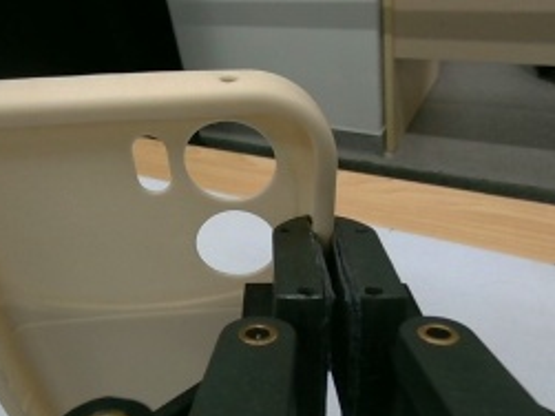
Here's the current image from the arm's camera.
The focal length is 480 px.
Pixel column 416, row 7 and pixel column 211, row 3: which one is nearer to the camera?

pixel column 416, row 7

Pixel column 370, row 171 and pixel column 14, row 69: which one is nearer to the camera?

pixel column 14, row 69

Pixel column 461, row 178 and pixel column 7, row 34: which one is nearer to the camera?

pixel column 7, row 34

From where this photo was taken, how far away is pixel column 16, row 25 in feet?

4.1 ft

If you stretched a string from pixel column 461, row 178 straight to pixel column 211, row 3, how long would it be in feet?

3.2 ft

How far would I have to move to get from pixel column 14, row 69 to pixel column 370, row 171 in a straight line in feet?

3.5 ft

